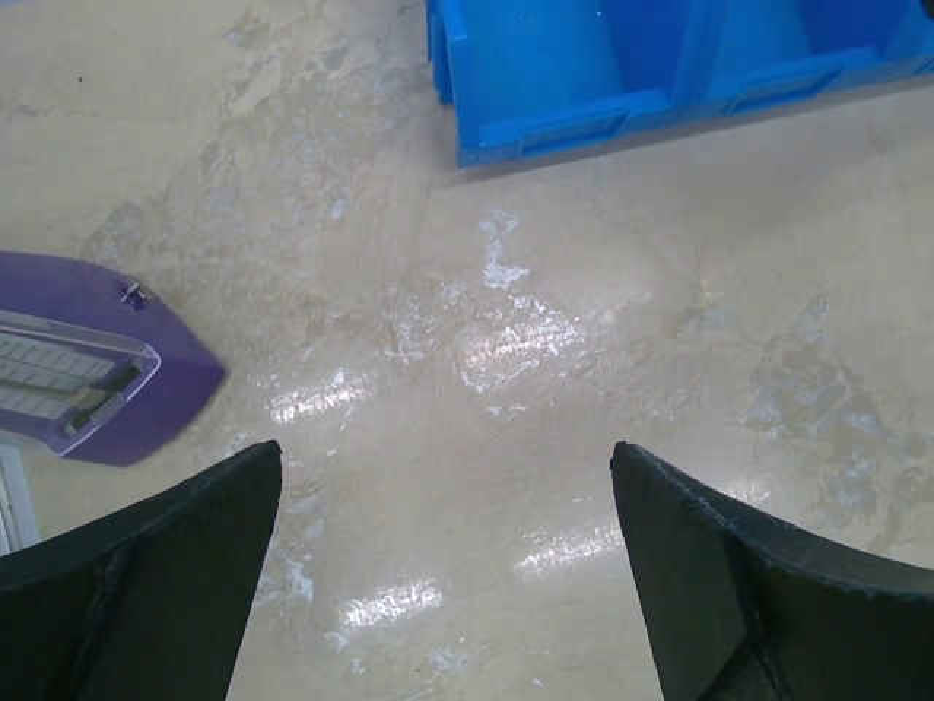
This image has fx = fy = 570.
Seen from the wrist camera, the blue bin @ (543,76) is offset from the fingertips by 6.0 cm right.
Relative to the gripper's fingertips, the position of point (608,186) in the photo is higher.
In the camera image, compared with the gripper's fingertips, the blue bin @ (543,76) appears higher.
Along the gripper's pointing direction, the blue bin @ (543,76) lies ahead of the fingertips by 34.8 cm.
